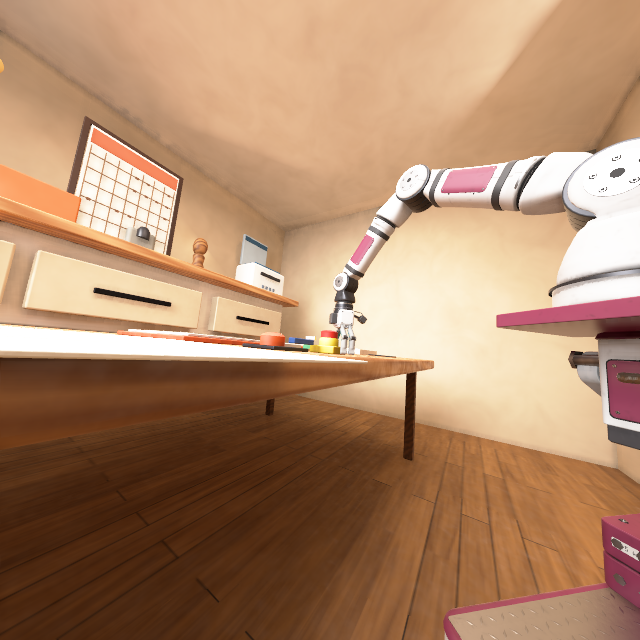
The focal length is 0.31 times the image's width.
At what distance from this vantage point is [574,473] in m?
1.790

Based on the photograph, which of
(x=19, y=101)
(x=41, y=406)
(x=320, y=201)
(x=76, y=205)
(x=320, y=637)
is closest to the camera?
(x=41, y=406)

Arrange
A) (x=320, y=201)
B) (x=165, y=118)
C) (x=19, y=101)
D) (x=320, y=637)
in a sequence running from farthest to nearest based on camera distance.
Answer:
1. (x=320, y=201)
2. (x=165, y=118)
3. (x=19, y=101)
4. (x=320, y=637)

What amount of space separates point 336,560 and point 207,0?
319.6cm

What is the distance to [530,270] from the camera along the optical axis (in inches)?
96.39

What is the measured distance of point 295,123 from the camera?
232.5cm

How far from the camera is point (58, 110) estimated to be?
2.035m

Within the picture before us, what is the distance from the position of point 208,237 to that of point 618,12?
12.808 ft

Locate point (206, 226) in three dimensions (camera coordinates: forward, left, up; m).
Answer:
(3.184, 1.560, 1.285)

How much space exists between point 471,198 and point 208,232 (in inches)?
134.25

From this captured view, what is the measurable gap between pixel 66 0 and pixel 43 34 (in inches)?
17.30

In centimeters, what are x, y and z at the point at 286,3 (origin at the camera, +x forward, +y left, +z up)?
(151.6, 21.9, 207.2)

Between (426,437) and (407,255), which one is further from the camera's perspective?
(407,255)

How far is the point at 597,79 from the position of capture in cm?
177.0

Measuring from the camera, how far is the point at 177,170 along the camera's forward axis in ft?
9.401

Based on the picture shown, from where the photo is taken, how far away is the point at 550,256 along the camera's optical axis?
238.0 centimetres

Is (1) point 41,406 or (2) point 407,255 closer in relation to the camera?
(1) point 41,406

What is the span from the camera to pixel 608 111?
6.494ft

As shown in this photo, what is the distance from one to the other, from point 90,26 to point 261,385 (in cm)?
311.4

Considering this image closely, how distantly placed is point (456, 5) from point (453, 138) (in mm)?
1014

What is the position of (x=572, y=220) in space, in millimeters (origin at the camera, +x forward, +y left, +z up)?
(410, -447, 176)

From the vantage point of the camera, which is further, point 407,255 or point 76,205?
point 407,255

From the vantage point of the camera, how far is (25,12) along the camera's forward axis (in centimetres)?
167.0
